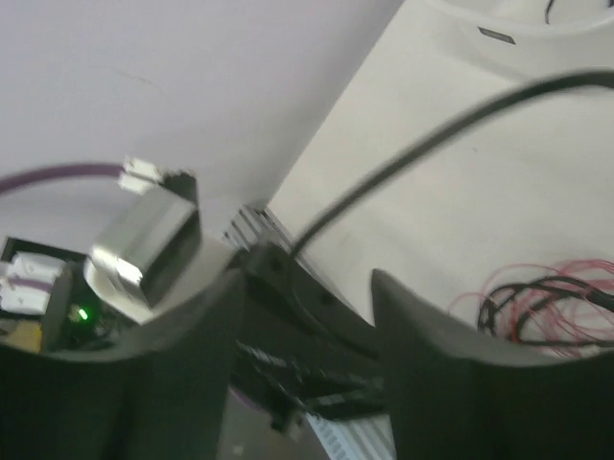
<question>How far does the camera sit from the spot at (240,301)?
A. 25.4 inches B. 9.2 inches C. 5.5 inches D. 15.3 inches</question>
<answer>C. 5.5 inches</answer>
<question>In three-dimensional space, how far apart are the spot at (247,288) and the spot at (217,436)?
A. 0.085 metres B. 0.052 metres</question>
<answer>A. 0.085 metres</answer>
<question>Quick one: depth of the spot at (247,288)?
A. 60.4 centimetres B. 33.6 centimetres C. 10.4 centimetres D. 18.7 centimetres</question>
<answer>D. 18.7 centimetres</answer>
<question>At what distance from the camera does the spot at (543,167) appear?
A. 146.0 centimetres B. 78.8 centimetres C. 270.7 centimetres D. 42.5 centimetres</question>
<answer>D. 42.5 centimetres</answer>
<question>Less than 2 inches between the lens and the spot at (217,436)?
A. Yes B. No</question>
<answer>B. No</answer>
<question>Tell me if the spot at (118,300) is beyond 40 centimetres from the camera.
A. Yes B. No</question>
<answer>B. No</answer>
